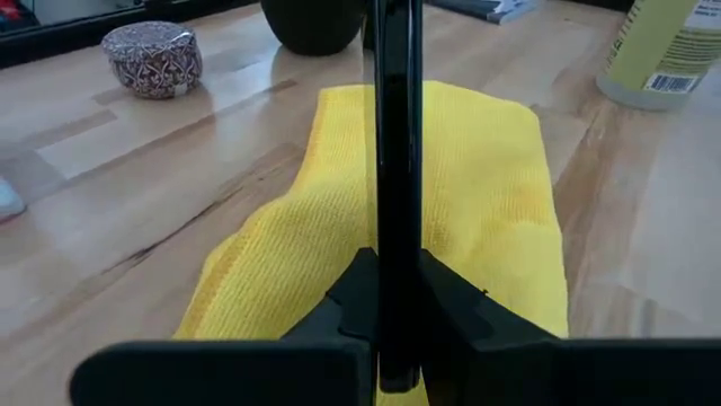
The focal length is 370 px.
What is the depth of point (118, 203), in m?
0.23
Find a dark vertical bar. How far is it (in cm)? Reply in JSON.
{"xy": [401, 179], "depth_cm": 8.6}
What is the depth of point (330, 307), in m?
0.07
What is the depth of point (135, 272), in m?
0.20
